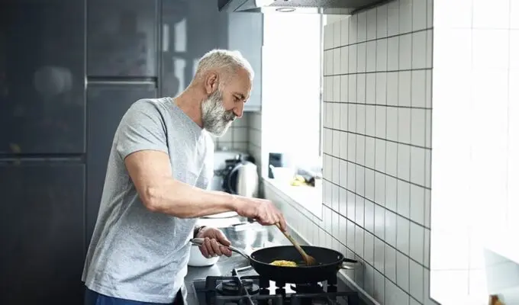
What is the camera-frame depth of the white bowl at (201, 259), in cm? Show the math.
Opposite edges: (189, 257), (219, 257)
Real span across the line of sight ≈ 11.1 cm
Span in pixels = 219 − 189 = 30 px
Focal length ≈ 720 px
Depth = focal length × real span / span in pixels = 720 × 11.1 / 30 = 266.4 cm
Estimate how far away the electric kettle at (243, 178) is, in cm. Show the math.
Opposite edges: (243, 159), (243, 195)
Real span across the line of sight ≈ 19.2 cm
Span in pixels = 195 − 159 = 36 px
Depth = focal length × real span / span in pixels = 720 × 19.2 / 36 = 384.0 cm
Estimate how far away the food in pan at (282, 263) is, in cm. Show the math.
Opposite edges: (269, 263), (297, 264)
Real span across the line of sight ≈ 8.4 cm
Span in pixels = √((297 − 269)² + (264 − 263)²) = 28 px
Depth = focal length × real span / span in pixels = 720 × 8.4 / 28 = 216.0 cm
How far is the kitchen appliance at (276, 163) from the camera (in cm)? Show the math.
Opposite edges: (273, 152), (273, 178)
Real span across the line of sight ≈ 13.6 cm
Span in pixels = 178 − 152 = 26 px
Depth = focal length × real span / span in pixels = 720 × 13.6 / 26 = 376.6 cm
